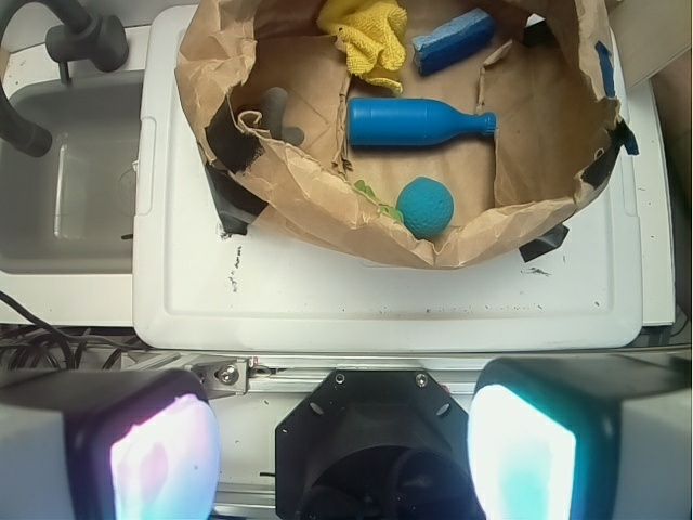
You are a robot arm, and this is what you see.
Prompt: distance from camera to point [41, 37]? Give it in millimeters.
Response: about 301mm

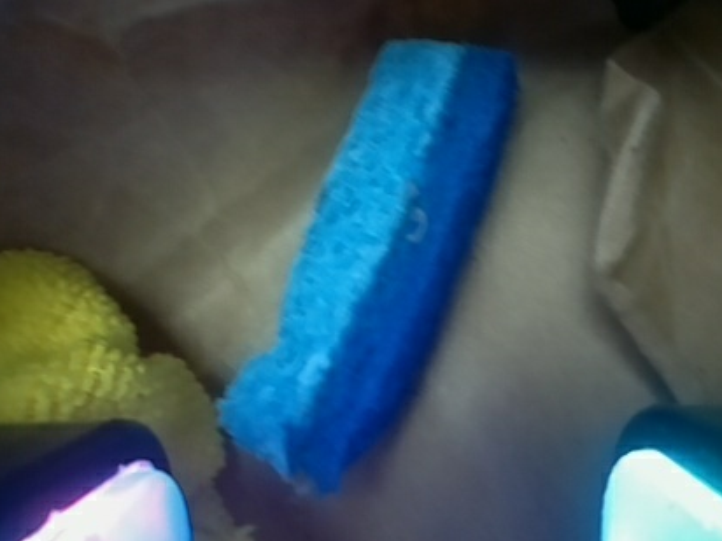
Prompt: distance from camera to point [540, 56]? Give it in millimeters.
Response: about 106mm

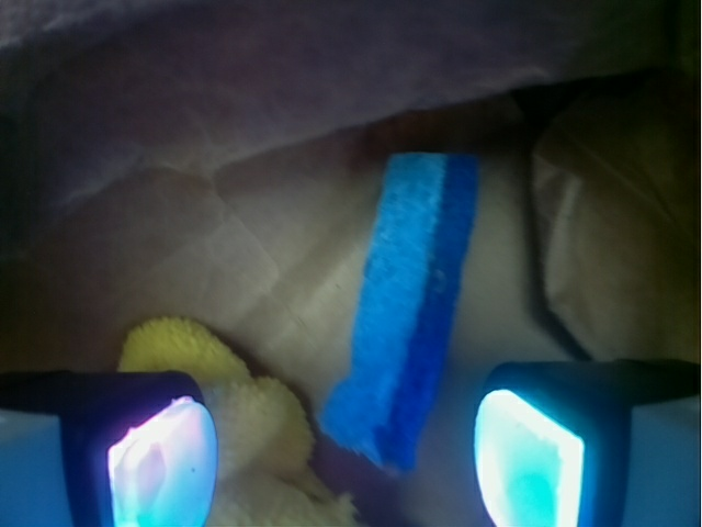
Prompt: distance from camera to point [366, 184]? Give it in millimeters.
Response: about 101mm

